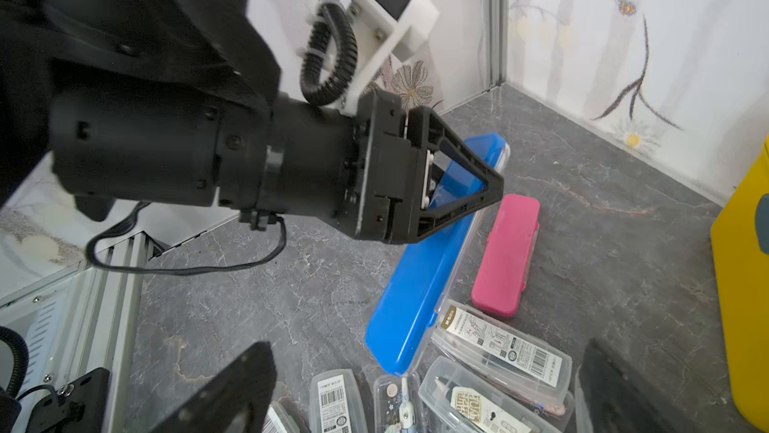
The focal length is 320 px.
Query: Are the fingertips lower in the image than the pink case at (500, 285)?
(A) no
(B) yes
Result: (B) yes
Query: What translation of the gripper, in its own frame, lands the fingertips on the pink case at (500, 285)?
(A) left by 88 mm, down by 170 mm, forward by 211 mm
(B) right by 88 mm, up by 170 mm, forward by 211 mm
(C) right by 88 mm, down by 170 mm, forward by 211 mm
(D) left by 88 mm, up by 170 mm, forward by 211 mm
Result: (C) right by 88 mm, down by 170 mm, forward by 211 mm
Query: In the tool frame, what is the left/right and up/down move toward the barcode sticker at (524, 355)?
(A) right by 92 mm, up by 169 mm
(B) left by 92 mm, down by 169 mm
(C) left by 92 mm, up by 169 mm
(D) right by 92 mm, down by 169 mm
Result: (D) right by 92 mm, down by 169 mm
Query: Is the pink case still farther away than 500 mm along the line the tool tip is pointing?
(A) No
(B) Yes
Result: (A) No
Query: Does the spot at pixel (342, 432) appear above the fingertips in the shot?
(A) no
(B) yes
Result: (A) no
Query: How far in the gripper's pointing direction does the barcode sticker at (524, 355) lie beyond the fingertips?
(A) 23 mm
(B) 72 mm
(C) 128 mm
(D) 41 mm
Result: (C) 128 mm
